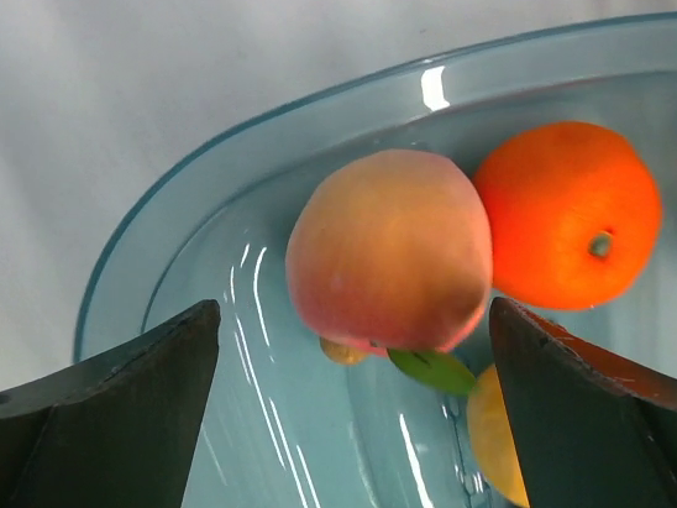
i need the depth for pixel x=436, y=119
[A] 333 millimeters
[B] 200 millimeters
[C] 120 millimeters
B
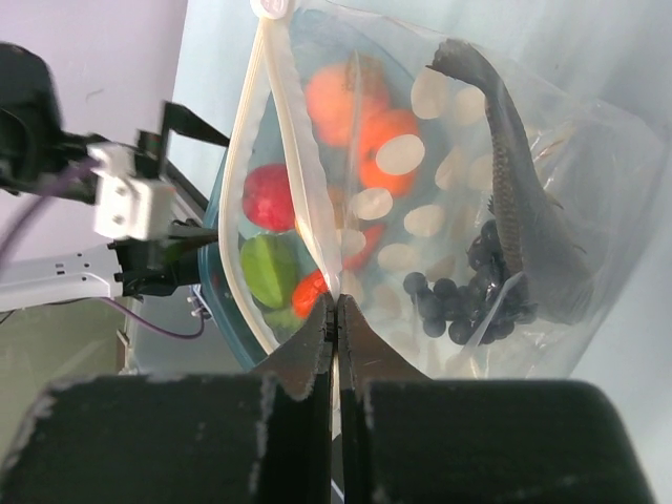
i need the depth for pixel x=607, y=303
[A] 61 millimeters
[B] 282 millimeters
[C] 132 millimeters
B
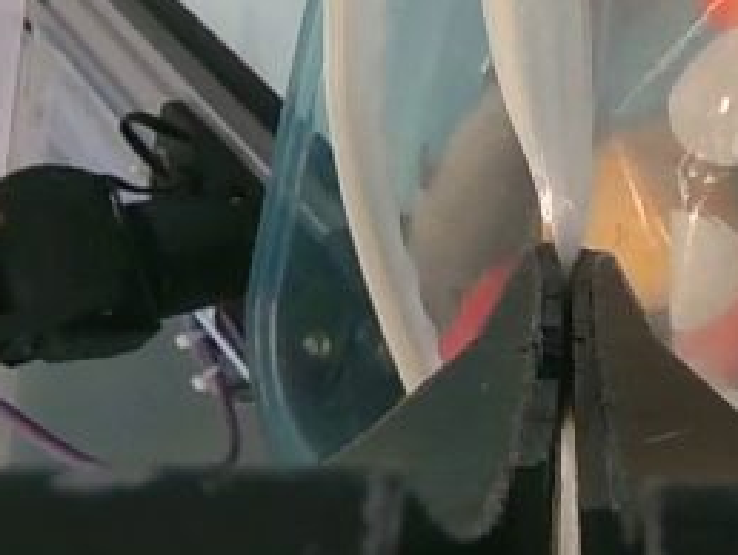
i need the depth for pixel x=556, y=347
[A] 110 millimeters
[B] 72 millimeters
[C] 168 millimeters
A
